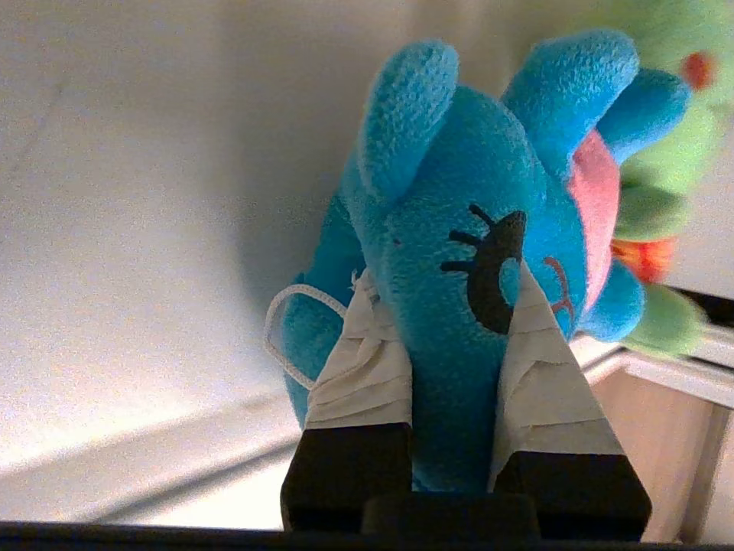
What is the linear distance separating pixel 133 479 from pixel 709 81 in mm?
281

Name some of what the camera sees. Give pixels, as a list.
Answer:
- teal-blue toy (454,230)

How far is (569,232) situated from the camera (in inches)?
5.78

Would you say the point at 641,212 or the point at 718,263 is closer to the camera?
the point at 641,212

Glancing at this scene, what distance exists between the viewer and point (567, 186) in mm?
152

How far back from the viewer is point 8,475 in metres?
0.14

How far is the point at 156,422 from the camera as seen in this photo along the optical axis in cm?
16.5

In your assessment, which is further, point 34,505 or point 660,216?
point 660,216

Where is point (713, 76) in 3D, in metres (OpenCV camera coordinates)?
(0.157, -0.090, 0.215)

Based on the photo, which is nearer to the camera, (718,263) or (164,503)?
(164,503)

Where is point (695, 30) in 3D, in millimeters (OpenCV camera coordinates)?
(144, -107, 208)

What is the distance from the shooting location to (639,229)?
0.748 feet

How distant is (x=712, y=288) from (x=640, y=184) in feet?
1.13

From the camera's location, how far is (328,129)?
0.18 meters

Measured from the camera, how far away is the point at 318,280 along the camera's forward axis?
160 mm

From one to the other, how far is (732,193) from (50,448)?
570 mm

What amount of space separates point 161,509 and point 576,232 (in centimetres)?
16.1

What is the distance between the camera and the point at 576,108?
14.7cm
